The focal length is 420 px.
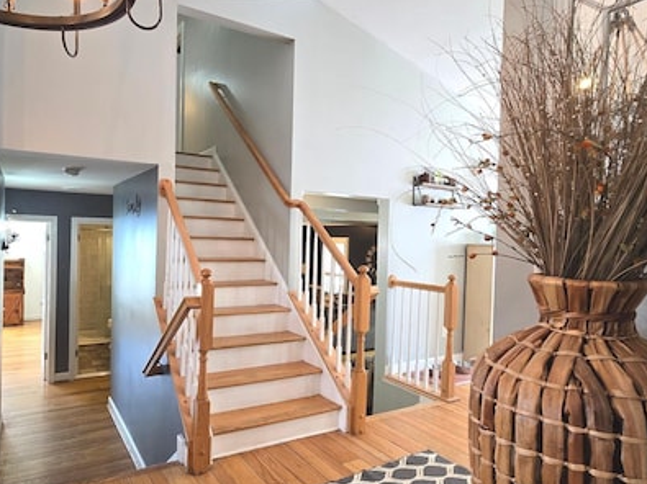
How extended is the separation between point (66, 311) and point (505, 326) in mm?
5372

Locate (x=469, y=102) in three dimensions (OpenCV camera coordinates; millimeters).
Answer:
(1531, -1523, 4923)

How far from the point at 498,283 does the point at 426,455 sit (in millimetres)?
1442

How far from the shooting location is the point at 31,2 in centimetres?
260

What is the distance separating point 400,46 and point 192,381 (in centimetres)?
365

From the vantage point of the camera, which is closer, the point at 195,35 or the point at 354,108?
the point at 354,108

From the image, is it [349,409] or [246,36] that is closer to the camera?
[349,409]

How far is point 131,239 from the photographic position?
12.2 feet

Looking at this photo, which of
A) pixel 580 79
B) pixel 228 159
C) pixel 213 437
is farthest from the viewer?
pixel 228 159

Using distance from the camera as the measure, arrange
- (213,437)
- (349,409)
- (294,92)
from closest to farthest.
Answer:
(213,437), (349,409), (294,92)

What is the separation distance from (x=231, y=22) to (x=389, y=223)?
2417 mm

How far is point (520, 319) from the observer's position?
1715mm

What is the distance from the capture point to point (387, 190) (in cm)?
443

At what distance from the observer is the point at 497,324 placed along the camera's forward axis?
1817 millimetres

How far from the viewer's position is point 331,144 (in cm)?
394

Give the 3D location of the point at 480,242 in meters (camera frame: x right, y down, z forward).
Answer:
(1.77, 0.01, 5.26)

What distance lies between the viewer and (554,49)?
3.44ft

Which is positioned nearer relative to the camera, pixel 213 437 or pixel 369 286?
pixel 213 437

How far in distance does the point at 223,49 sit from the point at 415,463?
440cm

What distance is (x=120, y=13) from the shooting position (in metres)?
1.19

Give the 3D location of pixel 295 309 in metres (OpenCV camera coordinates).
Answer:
(-0.25, 0.56, 3.47)

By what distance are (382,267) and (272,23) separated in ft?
8.67

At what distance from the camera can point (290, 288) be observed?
3602mm
